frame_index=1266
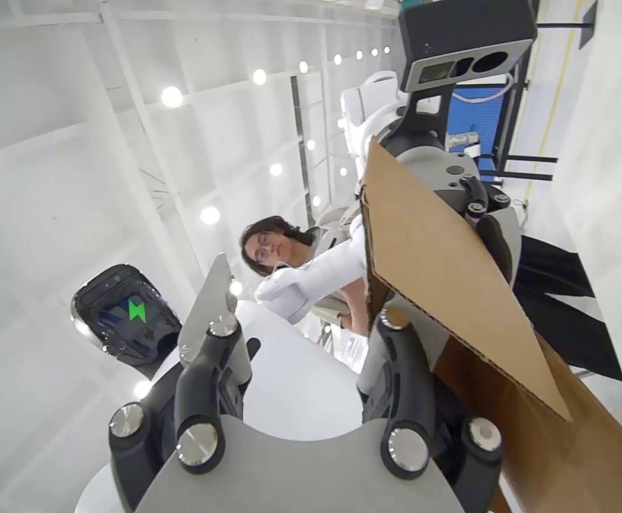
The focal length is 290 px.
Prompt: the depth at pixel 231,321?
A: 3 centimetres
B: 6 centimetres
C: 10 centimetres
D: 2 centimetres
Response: C: 10 centimetres

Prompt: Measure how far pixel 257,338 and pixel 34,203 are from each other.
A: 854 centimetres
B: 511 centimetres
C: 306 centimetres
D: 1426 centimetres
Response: C: 306 centimetres

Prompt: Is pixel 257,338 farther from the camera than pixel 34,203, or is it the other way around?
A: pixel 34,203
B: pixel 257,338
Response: A: pixel 34,203

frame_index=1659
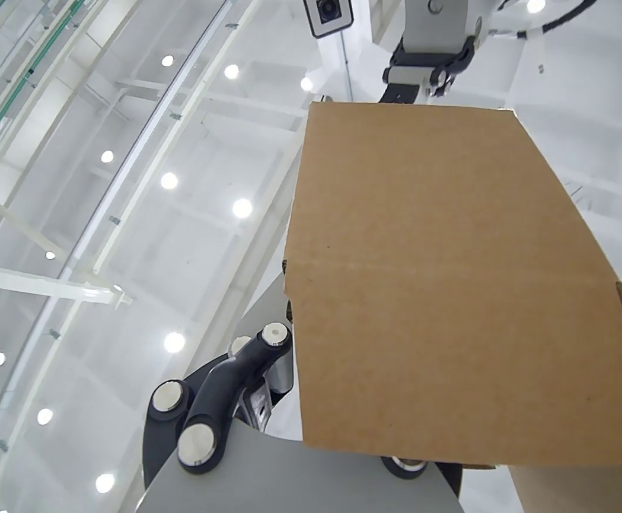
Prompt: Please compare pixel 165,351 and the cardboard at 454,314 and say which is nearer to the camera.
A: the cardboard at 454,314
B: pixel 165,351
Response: A: the cardboard at 454,314

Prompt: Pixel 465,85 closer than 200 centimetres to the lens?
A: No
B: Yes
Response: A: No

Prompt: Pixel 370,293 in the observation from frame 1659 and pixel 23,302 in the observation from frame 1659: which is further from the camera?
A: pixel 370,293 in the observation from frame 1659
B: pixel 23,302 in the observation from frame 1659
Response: B: pixel 23,302 in the observation from frame 1659

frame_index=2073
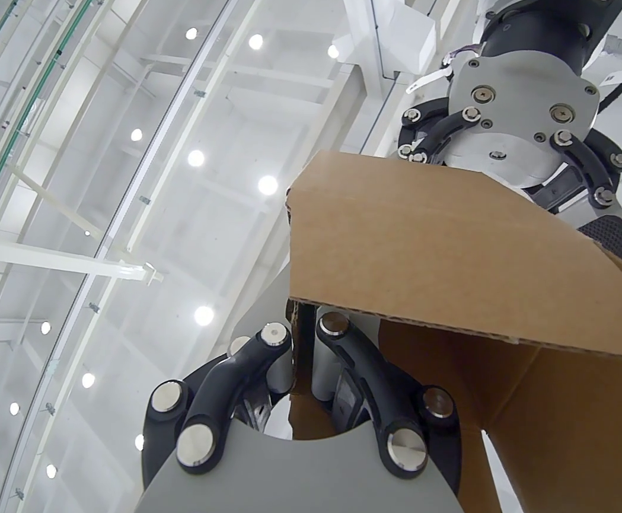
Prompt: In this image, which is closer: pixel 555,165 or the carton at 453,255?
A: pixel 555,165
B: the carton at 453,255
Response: B: the carton at 453,255

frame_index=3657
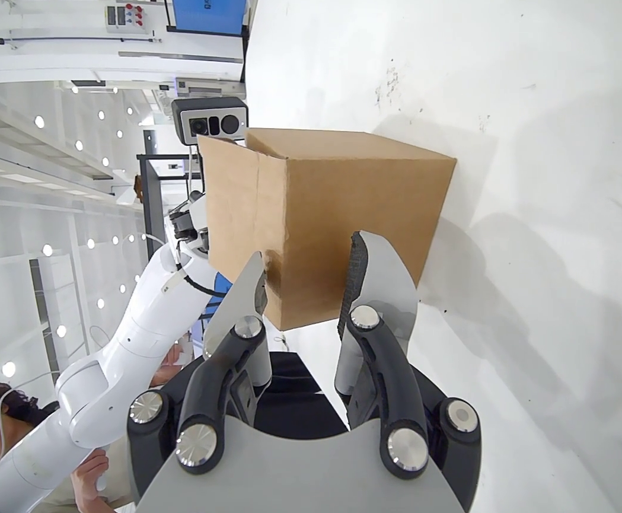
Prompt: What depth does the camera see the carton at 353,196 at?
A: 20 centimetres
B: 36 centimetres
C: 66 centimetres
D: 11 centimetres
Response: D: 11 centimetres

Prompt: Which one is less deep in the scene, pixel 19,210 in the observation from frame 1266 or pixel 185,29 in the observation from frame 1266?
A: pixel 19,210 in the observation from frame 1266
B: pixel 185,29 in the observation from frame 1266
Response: A: pixel 19,210 in the observation from frame 1266

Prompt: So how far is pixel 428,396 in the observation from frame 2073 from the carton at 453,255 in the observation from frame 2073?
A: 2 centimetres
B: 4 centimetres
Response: B: 4 centimetres

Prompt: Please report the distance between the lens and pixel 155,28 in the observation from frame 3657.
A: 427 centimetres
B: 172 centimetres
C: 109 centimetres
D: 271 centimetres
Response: D: 271 centimetres

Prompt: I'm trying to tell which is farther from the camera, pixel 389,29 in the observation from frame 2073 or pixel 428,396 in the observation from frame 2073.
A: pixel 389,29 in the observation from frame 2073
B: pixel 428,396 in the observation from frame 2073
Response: A: pixel 389,29 in the observation from frame 2073

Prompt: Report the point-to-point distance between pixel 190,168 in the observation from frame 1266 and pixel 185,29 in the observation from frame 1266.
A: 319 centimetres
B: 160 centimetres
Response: B: 160 centimetres

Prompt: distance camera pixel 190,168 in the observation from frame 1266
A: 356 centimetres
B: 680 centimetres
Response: A: 356 centimetres

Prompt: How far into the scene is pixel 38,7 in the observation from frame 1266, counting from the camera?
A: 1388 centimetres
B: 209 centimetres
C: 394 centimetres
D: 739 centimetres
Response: B: 209 centimetres

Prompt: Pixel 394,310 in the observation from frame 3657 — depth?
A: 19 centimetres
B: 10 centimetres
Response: B: 10 centimetres

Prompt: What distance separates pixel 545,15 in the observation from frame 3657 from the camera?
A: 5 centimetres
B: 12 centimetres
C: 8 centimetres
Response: C: 8 centimetres

